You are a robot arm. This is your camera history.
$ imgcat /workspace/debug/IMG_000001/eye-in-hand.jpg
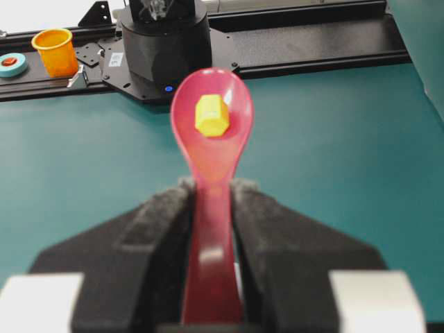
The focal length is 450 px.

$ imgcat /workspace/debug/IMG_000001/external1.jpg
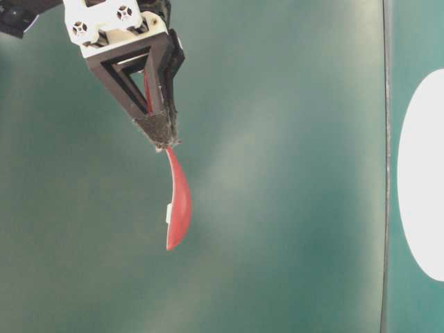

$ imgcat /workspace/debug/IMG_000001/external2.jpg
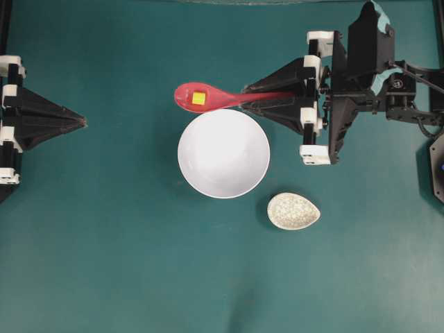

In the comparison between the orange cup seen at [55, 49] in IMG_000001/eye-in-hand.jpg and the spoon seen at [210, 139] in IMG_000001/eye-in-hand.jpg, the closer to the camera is the spoon.
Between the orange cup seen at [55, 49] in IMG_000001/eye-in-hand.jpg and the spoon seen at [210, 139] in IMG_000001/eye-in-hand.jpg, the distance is 53.2 centimetres.
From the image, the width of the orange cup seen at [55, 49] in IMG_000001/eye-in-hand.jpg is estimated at 4.8 centimetres.
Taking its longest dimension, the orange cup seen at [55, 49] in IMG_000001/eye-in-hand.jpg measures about 7.2 centimetres.
